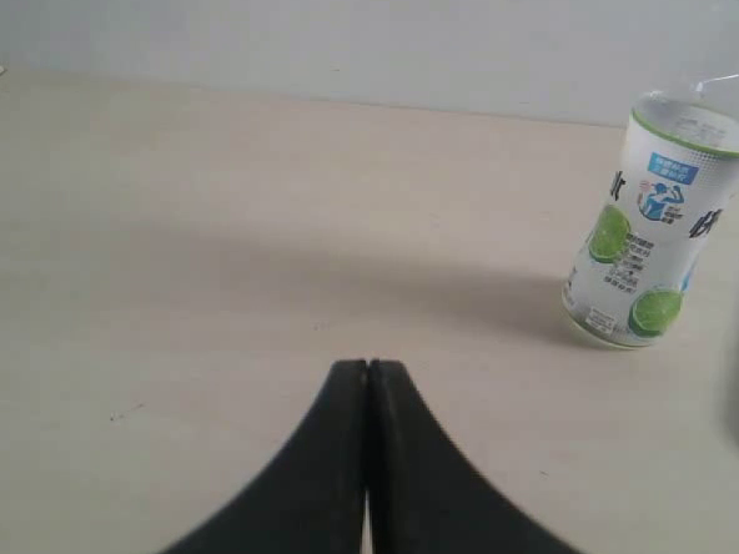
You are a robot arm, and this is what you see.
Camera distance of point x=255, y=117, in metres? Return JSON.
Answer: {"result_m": 0.595}
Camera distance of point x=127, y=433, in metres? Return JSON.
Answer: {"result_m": 0.306}
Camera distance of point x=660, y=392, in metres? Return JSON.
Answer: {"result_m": 0.360}
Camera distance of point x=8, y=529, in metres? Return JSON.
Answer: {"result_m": 0.265}
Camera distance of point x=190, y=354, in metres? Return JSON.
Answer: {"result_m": 0.349}
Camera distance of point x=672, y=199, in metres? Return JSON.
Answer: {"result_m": 0.328}
